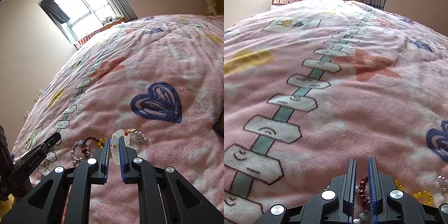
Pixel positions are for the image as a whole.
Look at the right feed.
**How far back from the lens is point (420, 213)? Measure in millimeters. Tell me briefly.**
The camera is separated from point (420, 213) by 55mm.

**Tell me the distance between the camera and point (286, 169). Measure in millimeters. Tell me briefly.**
Point (286, 169) lies at roughly 180mm from the camera.

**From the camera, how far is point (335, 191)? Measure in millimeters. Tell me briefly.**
The photo places point (335, 191) at a depth of 83mm.

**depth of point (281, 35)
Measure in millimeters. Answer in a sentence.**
Seen from the camera, point (281, 35) lies at a depth of 450mm.

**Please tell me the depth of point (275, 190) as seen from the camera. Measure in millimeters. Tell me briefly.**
Point (275, 190) lies at roughly 161mm from the camera.

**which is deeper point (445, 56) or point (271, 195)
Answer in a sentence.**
Between point (445, 56) and point (271, 195), the greater distance from the camera belongs to point (445, 56).

